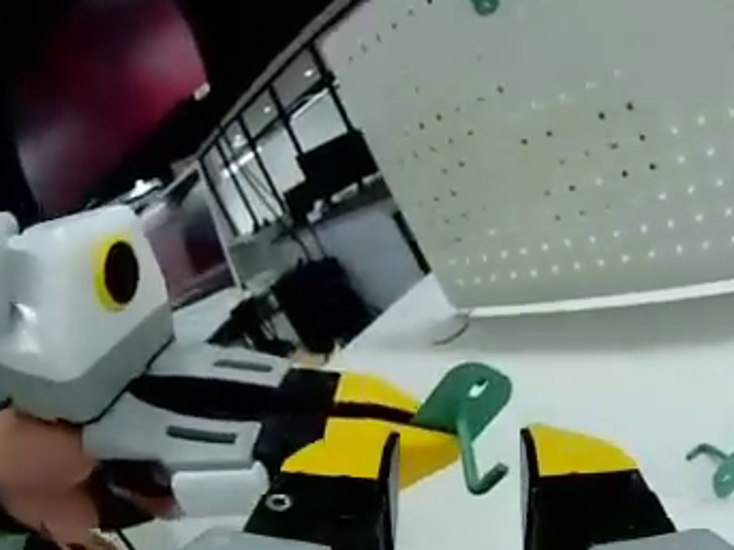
Operator: For pixel 452,506 and pixel 544,501, how much farther from the camera is the first?
Robot: 0.216 m.
Operator: Distance of pixel 544,501 relative to pixel 435,328?
Robot: 0.500 m.
Operator: Check if pixel 533,202 is closer to camera than pixel 435,328.
Robot: Yes.
Operator: How much distance separates the camera from pixel 450,78?
Robot: 0.383 m.
